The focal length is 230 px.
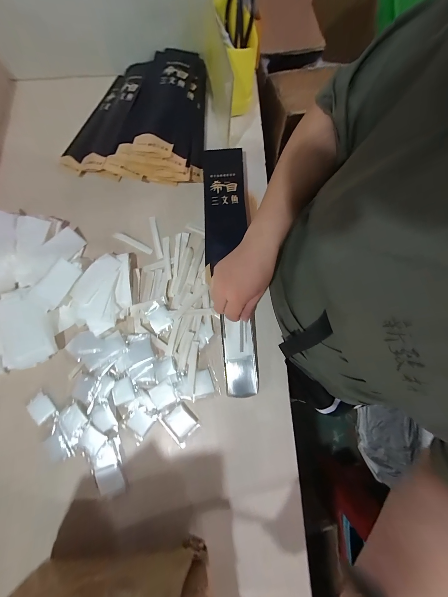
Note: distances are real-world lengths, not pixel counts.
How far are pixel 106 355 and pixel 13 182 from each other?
16.62 inches

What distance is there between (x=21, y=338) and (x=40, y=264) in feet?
0.443

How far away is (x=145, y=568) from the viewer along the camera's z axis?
30.0cm

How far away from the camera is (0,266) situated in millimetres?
413

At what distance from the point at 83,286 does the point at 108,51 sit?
0.582 meters

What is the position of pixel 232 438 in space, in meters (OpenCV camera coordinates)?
(0.014, 0.235, 0.388)

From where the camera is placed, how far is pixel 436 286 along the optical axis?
184 millimetres

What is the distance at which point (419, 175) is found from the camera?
18.3 cm

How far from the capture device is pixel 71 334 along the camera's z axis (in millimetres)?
419

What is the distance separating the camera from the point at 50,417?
39.3cm

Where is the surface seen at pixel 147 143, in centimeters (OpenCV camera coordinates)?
(-14.0, -28.2, 42.1)

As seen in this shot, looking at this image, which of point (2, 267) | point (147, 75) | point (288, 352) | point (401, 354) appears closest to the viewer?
point (401, 354)

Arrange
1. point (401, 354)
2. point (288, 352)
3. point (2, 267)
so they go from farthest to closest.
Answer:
point (2, 267) → point (288, 352) → point (401, 354)

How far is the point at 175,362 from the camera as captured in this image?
16.00 inches

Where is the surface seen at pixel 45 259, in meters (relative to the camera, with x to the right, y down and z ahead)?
(-0.329, -0.072, 0.427)

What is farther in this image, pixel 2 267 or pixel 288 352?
pixel 2 267

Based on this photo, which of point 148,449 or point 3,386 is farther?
point 3,386

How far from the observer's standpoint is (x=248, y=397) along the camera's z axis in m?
0.399

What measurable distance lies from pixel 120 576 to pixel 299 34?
130.4 centimetres

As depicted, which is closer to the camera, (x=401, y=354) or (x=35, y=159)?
(x=401, y=354)

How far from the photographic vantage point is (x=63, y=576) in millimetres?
303

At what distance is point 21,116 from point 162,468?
745mm

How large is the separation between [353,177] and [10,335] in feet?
1.758
